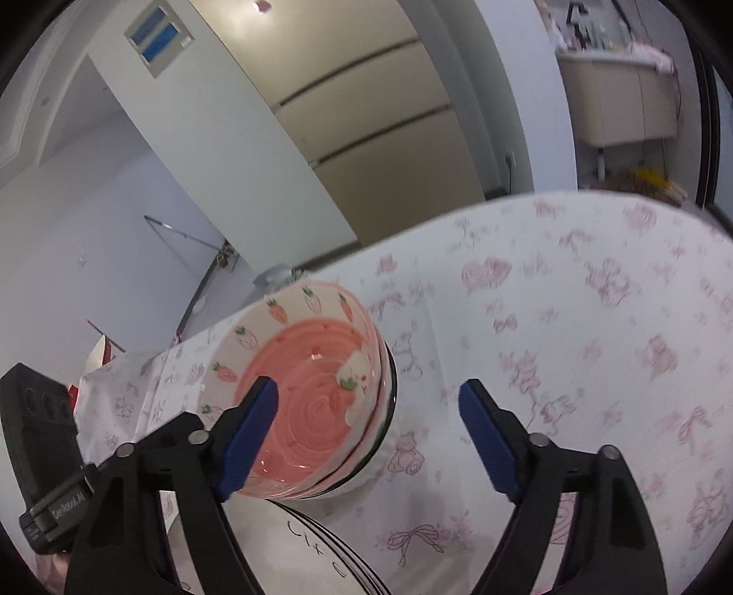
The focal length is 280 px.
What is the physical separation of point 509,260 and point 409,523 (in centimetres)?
21.9

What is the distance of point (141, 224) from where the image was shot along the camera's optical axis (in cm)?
209.0

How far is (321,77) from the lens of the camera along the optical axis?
0.623 metres

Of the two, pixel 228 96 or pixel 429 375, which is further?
pixel 228 96

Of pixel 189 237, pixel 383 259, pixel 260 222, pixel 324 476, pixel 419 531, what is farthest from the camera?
pixel 189 237

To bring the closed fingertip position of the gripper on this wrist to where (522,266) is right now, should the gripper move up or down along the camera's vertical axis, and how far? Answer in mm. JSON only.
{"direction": "up", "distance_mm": 71}

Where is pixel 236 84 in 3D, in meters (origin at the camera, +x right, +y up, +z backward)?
(-0.638, 1.094, -0.954)

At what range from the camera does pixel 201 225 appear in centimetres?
284.6

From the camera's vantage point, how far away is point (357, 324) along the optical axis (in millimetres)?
150

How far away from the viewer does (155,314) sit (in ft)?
6.935

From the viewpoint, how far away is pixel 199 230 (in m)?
2.809

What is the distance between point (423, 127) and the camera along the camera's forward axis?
0.743 metres

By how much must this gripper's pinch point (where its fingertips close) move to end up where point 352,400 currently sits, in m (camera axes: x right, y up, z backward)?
(-0.009, -0.021, -0.034)

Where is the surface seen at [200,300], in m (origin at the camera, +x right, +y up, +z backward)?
(-1.721, 0.067, -2.587)

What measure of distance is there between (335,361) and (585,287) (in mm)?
198

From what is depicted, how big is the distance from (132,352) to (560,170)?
152.3cm

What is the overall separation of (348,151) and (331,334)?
82.1 cm

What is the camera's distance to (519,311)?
0.621ft

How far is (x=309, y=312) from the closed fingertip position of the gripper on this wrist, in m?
0.068

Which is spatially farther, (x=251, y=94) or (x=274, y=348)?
(x=251, y=94)

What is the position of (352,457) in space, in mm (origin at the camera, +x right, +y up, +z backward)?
(-5, -61, -102)

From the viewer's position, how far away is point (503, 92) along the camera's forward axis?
0.728m

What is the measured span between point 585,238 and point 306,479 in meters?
0.277

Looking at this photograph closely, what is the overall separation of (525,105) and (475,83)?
390 millimetres

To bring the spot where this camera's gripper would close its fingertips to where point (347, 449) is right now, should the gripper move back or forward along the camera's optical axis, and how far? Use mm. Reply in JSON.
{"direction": "back", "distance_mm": 30}

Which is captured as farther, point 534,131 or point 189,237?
point 189,237

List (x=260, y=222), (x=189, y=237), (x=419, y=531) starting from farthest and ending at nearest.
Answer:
1. (x=189, y=237)
2. (x=260, y=222)
3. (x=419, y=531)
